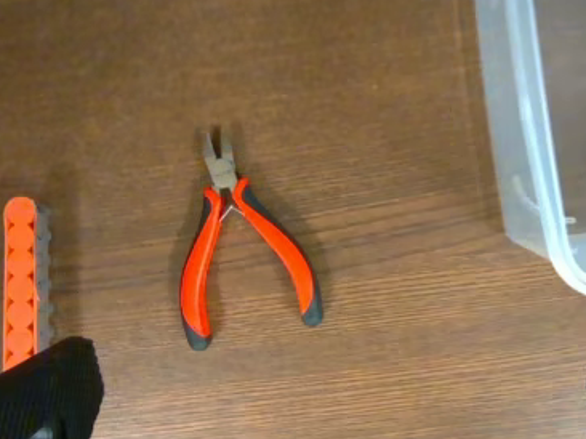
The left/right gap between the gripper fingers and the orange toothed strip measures 159 mm left.
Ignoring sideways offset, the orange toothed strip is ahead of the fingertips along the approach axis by 134 mm.
